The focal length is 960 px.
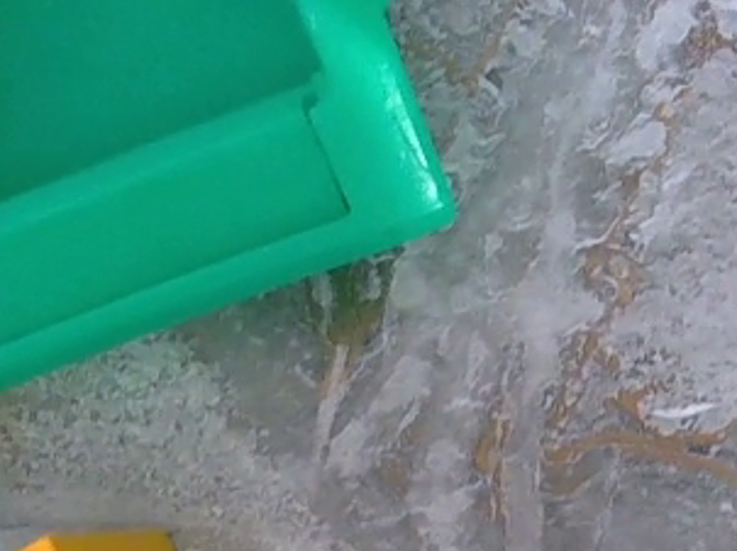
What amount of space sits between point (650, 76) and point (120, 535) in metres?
0.126

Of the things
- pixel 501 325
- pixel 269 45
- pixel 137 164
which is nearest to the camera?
pixel 137 164

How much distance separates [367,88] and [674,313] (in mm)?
69

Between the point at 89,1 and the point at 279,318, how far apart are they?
7.9 centimetres

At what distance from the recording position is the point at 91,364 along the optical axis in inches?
7.63

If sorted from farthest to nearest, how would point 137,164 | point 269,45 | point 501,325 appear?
point 269,45
point 501,325
point 137,164

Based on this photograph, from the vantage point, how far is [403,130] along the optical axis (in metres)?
0.142

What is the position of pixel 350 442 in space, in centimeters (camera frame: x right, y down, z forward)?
(-0.3, 3.1, 17.6)

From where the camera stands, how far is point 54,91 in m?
0.206

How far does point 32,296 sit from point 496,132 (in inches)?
3.41

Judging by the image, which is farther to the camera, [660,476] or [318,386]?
[318,386]

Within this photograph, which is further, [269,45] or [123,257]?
[269,45]

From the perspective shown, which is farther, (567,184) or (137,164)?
(567,184)

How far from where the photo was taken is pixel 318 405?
179mm

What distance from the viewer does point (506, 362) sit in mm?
172

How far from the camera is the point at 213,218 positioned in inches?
5.93

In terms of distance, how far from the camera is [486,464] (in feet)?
0.551

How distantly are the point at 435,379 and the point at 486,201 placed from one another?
0.114 ft

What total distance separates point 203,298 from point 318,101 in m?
0.039

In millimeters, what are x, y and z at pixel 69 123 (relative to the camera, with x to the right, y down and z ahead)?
(-60, -30, 204)

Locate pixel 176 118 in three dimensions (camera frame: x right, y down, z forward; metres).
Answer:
(-0.037, -0.031, 0.198)

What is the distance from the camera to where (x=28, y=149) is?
204 mm

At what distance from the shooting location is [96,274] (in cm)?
15.4
